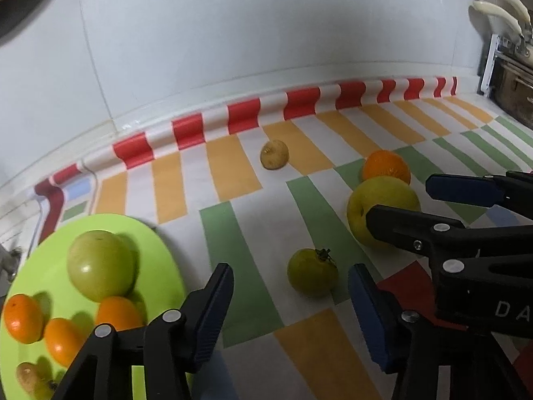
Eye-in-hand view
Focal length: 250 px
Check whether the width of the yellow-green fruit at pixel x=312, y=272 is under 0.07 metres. yep
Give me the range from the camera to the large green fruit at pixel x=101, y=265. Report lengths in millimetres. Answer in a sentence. The large green fruit at pixel x=101, y=265 has a depth from the camera of 114 millimetres.
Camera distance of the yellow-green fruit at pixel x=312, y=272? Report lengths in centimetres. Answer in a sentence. Along the camera's viewing axis, the yellow-green fruit at pixel x=312, y=272 is 13.1 centimetres out.
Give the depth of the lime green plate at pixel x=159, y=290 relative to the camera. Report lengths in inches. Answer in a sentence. Measured from the camera, the lime green plate at pixel x=159, y=290 is 5.1 inches away.
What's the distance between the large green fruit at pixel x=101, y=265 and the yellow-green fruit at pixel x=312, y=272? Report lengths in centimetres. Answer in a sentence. distance from the large green fruit at pixel x=101, y=265 to the yellow-green fruit at pixel x=312, y=272 is roughly 12.6 centimetres
